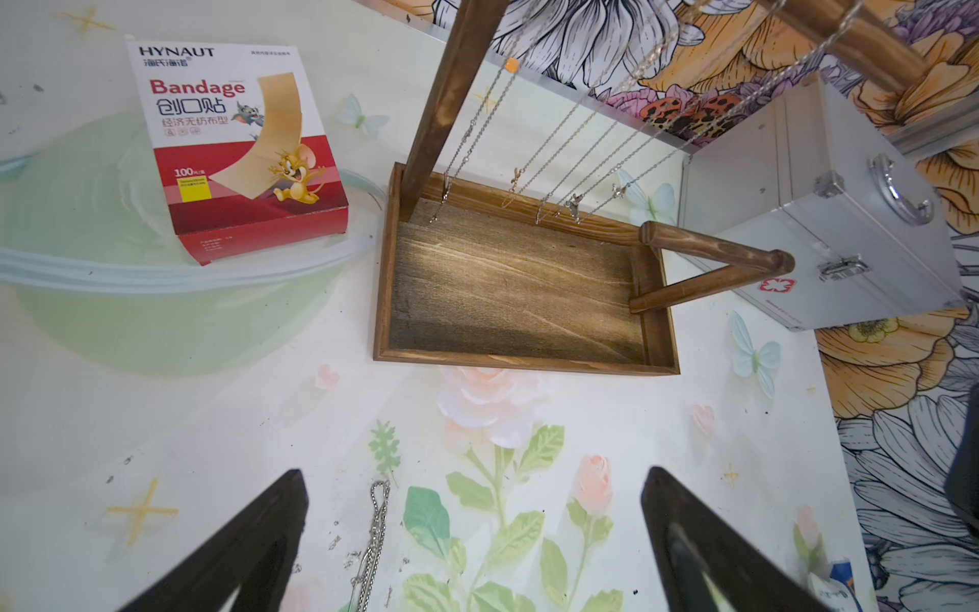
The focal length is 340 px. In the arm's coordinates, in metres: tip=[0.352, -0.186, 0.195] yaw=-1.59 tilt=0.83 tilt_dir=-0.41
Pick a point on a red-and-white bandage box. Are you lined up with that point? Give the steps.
Red-and-white bandage box: at (238, 153)
Going straight down, the gripper lands at: (385, 434)
Offset right in the picture ~ -0.114 m
Offset up in the picture ~ 0.172 m
Picture right, in the arm's axes = (cos(yaw), sin(yaw)) = (cos(-1.59), sin(-1.59)) = (-0.019, -1.000)
Picture up, in the arm's axes = (-sin(yaw), cos(yaw)) = (1.000, -0.019)
Move = offset right * picture right + offset up * picture up = -0.114 * (-0.019, -1.000) + 0.172 * (1.000, -0.019) = (0.174, 0.111) m
Goal = tip + move = (0.352, -0.186) + (0.174, 0.111) = (0.526, -0.075) m
Length of the move = sqrt(0.174**2 + 0.111**2) = 0.206 m
Lined up (within 0.02 m)? 0.206 >= 0.02, so no
